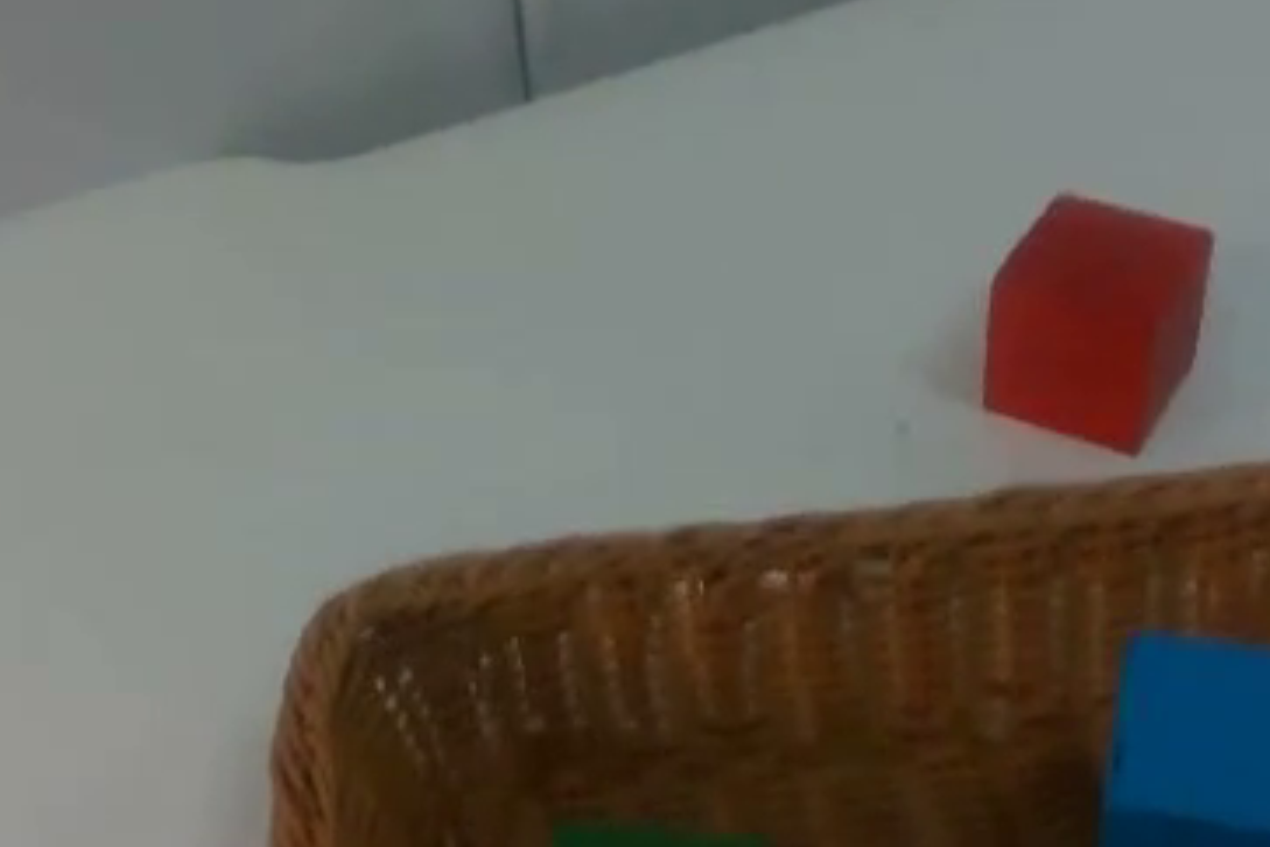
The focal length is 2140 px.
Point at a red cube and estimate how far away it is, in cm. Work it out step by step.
Pixel: (1100, 295)
Opposite edges: (1065, 432), (1121, 208)
Span in the image = √((1121 − 1065)² + (432 − 208)²) = 231 px
True span ≈ 6.8 cm
Distance from the camera = focal length × true span / span in the image = 2140 × 6.8 / 231 = 63.0 cm
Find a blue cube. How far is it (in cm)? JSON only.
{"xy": [1226, 831], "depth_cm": 45.3}
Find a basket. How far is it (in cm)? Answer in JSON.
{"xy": [876, 691], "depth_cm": 53.2}
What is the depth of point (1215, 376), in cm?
65.4
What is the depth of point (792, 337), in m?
0.685
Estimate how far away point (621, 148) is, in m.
0.777
